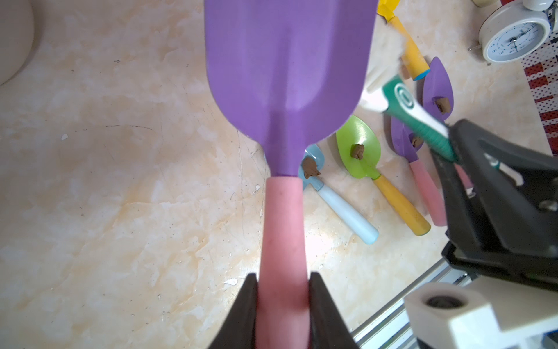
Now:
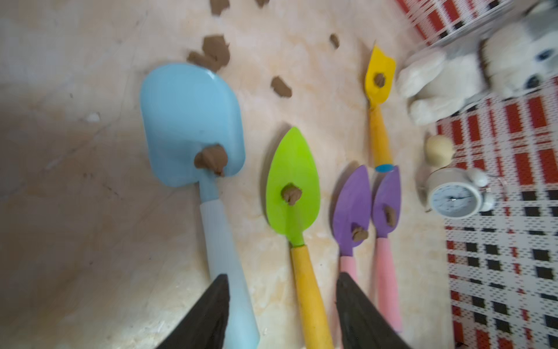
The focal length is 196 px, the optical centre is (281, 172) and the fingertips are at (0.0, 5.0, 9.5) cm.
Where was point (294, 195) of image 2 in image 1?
[360, 152]
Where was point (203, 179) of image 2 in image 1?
[312, 181]
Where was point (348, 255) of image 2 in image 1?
[414, 160]
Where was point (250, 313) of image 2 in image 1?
[366, 222]
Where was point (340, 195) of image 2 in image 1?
[391, 124]
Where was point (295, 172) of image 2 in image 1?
[353, 136]
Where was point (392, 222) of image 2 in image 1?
[446, 109]
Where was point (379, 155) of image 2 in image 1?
[413, 67]
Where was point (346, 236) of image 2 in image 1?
[408, 147]
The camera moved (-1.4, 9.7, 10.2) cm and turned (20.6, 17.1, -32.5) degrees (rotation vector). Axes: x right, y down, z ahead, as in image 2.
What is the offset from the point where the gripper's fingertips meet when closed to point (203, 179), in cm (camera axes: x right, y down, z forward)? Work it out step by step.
Same point in image 1: (312, 181)
Lens distortion: small
Corrected for the turn = (312, 181) rotated by (-20.6, -17.1, 32.5) degrees = (224, 253)
Disparity in y = 253 − 179 = 74 px
Pixels from centre = 253 − 172 = 81 px
Depth = (focal length × move down − pixels from centre × move ahead) ÷ disparity = (196 × 9.7 − 81 × 10.2) ÷ 74 = (1901.2 − 826.2) ÷ 74 = 1075 ÷ 74 = 14.5 cm
Right of the camera = (x − centre x) × depth ÷ focal length = (203 − 281) × 14.5 ÷ 196 = -5.8 cm
Down from the camera = (y − centre y) × depth ÷ focal length = (179 − 172) × 14.5 ÷ 196 = 0.5 cm
From the fingertips = (right, down, depth) − fingertips = (-5.8, 0.5, 14.5) − (0.0, 5.0, 9.5) = (-5.8, -4.5, 5.0) cm
Between the fingers? no
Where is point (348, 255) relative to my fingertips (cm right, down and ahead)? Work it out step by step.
Same point in image 1: (414, 160)
Lens distortion: small
Corrected for the turn = (414, 160) rotated by (-20.6, -17.1, 32.5) degrees = (319, 282)
Disparity in x = 319 − 348 = -29 px
Pixels from centre = 319 − 281 = 38 px
Depth = (focal length × move right − pixels from centre × move ahead) ÷ disparity = (196 × (-1.4) − 38 × 10.2) ÷ (-29) = (-274.4 − 387.6) ÷ (-29) = -662 ÷ (-29) = 22.8 cm
Right of the camera ≈ 7.7 cm
Down from the camera ≈ 9.1 cm
From the fingertips = (right, down, depth) − fingertips = (7.7, 9.1, 22.8) − (0.0, 5.0, 9.5) = (7.7, 4.1, 13.3) cm
Between the fingers? no
